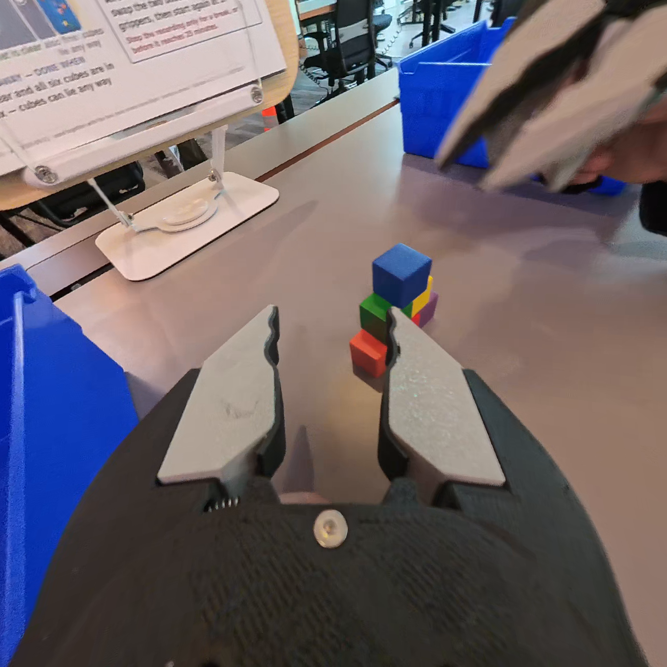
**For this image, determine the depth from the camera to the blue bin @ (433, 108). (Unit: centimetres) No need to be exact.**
35

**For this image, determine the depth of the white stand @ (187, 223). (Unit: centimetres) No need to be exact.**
37

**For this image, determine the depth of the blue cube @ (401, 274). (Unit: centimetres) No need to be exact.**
16

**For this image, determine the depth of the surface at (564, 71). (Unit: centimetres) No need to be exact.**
14

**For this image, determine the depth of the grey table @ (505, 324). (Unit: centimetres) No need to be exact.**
22

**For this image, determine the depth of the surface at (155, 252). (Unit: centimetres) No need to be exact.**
34

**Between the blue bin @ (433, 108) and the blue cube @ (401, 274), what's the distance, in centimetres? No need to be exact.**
32

